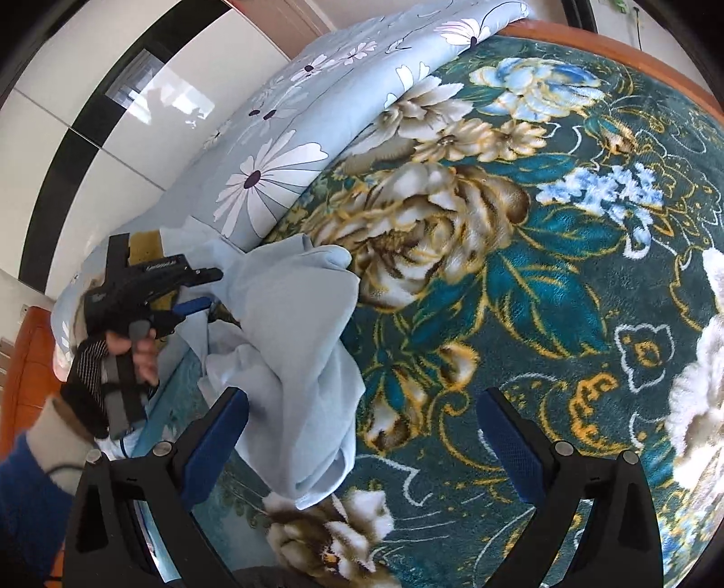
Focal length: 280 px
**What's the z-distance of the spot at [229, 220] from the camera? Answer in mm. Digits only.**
365

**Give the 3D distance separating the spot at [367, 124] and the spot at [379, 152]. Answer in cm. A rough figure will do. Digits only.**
8

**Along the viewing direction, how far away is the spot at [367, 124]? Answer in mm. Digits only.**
336

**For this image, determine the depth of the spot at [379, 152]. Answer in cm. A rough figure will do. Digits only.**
31

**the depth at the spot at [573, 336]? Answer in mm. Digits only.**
144

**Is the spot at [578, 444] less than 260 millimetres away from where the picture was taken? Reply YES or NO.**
YES

